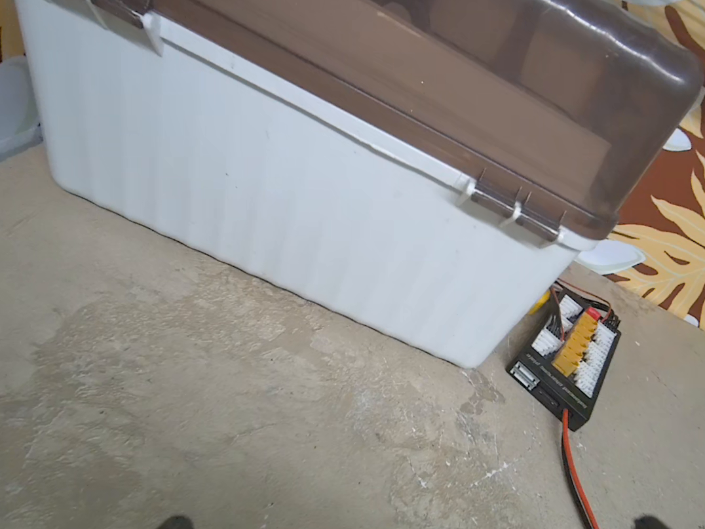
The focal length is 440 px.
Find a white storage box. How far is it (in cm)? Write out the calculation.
Pixel: (316, 191)
Edges: (26, 50), (617, 213)
Span in the image = sqrt((617 - 26)^2 + (213 - 50)^2) = 613 px
Real span: about 31.2 cm
Distance = focal length * real span / span in the image = 440 * 31.2 / 613 = 22.4 cm
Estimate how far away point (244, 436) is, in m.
0.232
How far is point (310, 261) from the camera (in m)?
0.278
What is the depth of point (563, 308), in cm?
42.1
